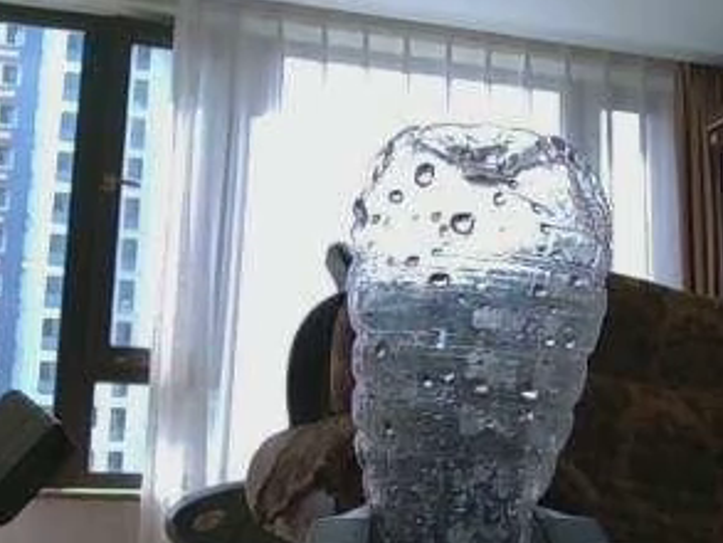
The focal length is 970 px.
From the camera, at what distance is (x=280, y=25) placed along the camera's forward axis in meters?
3.721

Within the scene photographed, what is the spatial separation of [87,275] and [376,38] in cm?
143.1

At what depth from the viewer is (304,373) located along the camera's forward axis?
1822 mm

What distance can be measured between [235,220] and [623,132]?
5.398 ft

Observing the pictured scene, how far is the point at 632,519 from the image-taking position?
146.1 centimetres

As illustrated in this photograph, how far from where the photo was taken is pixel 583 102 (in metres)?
3.972

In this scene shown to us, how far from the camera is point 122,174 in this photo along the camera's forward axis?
3756mm

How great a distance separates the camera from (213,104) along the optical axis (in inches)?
141.99

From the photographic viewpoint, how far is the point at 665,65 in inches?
160.46

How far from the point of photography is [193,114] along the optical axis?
357.8cm

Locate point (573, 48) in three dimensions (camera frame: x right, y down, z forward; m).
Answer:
(0.881, -0.923, 4.000)

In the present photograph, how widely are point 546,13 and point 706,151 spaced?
0.918 m

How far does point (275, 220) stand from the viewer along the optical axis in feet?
11.836

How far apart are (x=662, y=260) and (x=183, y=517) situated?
227.4cm

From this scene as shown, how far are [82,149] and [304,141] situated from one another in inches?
33.39

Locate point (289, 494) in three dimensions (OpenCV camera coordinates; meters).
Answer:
(-0.094, 0.296, 1.271)

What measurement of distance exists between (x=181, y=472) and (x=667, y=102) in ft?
8.134

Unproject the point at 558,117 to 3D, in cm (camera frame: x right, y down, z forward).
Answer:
(78.7, -61.2, 383.6)
